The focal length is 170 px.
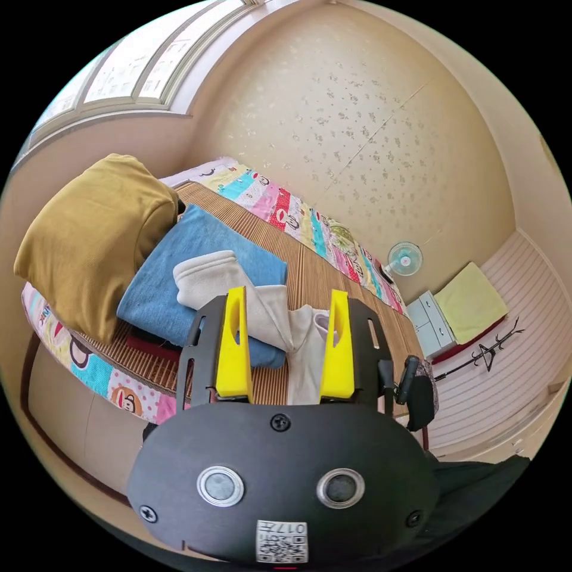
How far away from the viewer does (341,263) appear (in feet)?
4.495

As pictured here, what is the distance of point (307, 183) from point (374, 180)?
76.4 centimetres

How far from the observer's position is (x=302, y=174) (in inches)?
60.93

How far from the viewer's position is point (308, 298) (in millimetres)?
831

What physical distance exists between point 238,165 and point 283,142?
52.3 cm

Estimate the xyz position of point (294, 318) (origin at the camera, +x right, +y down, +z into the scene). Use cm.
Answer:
(2.6, 10.2, 66.0)

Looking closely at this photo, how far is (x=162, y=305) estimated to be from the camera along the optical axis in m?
0.221

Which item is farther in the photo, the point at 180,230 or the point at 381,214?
the point at 381,214

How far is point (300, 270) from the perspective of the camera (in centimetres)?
92.8

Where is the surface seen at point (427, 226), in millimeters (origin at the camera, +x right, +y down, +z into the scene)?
(1916, -913, 1727)

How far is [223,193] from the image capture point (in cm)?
92.3

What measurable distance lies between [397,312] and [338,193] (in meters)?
1.442

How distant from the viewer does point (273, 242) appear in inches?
36.50

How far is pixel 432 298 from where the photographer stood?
232.2cm

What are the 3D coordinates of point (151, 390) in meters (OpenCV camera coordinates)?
(-0.331, 0.236, 0.281)

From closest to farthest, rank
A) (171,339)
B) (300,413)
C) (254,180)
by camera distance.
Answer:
(300,413)
(171,339)
(254,180)

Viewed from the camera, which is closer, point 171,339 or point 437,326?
point 171,339

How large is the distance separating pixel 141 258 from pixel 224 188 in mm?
982

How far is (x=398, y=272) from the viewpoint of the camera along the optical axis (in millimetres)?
1896

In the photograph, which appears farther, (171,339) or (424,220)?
(424,220)

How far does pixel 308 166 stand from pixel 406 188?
119.0cm

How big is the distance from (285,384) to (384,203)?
2129 mm

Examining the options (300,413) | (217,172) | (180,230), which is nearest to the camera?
(300,413)
